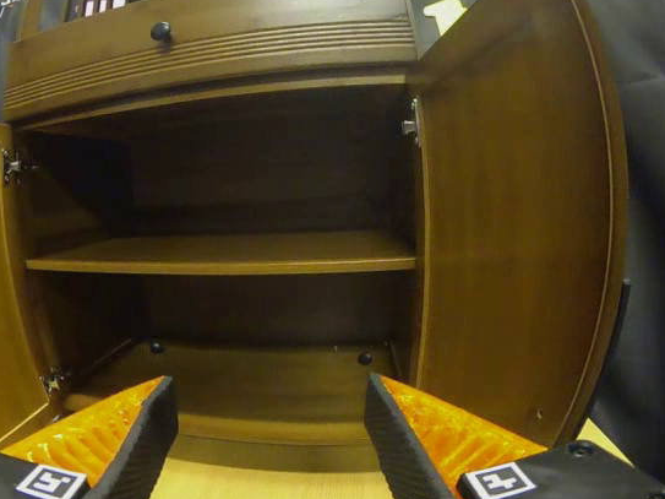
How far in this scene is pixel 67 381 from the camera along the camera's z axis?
52.2 cm

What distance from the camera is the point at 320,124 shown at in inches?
28.89

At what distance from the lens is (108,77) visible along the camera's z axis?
0.375 m

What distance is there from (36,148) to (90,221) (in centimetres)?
19.7

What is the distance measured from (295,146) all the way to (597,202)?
66.9 cm

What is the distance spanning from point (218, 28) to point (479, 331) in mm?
438

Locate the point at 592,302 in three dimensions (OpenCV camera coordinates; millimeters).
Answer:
(114, 28, 144)

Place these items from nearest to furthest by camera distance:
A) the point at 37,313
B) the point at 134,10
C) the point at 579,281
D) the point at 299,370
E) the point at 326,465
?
1. the point at 579,281
2. the point at 134,10
3. the point at 37,313
4. the point at 326,465
5. the point at 299,370

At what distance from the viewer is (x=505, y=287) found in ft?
0.799

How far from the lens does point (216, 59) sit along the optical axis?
0.375 metres

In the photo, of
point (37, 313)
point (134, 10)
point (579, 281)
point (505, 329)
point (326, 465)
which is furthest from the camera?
point (326, 465)

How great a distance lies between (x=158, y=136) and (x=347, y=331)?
640 millimetres

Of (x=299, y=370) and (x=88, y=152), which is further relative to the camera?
(x=299, y=370)

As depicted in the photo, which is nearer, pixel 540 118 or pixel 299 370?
pixel 540 118

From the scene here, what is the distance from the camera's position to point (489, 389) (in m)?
0.263

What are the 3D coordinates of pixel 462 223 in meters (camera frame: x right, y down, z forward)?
(0.111, -0.023, 0.322)

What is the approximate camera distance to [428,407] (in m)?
0.121

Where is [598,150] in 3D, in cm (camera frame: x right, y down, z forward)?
(11.1, -4.2, 13.0)

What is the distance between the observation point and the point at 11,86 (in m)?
0.371

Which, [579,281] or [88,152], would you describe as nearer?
[579,281]

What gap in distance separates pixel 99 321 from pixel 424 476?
747 mm

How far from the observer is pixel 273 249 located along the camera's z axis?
51.7 cm

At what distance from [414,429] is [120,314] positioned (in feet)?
2.596
